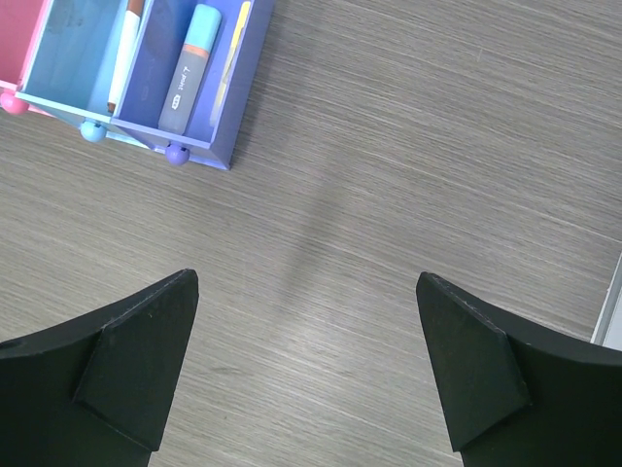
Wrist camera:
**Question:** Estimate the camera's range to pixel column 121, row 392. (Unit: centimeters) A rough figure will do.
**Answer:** 9 cm

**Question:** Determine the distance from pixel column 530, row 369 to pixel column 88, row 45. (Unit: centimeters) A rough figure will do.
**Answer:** 40 cm

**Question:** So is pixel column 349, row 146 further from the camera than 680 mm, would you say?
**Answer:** nope

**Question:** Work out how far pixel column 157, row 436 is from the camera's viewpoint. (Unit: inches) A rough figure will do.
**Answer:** 4 in

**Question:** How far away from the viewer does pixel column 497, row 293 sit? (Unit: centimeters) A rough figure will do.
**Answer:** 33 cm

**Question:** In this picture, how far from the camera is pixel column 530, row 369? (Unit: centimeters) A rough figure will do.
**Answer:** 7 cm

